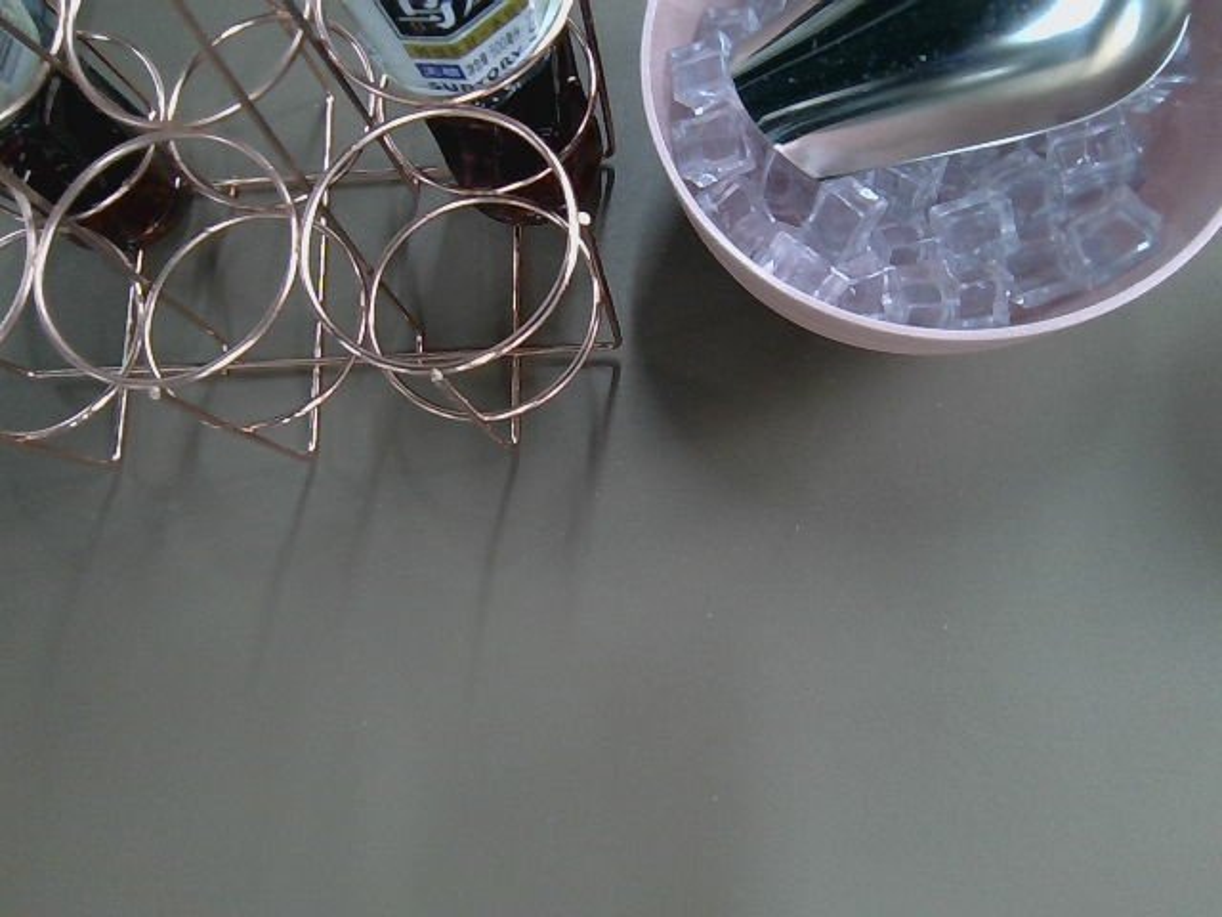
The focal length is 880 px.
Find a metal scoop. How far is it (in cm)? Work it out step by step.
Location: (854, 85)
Edge pixels: (737, 88), (1137, 88)
Size in pixels = 1137 - 737 = 400 px
True size: about 12.6 cm
Distance = focal length * true size / size in pixels = 880 * 12.6 / 400 = 27.7 cm
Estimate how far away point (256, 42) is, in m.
0.429
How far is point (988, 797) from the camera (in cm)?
33.3
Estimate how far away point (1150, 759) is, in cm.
33.0
